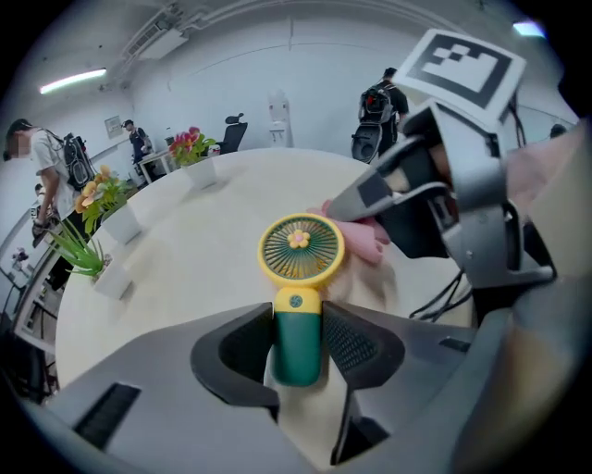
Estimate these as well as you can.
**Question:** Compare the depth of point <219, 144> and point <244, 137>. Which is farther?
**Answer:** Point <244, 137>.

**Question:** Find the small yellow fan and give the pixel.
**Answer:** <300, 248>

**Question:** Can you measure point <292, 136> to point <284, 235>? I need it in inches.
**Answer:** 108.0 inches.

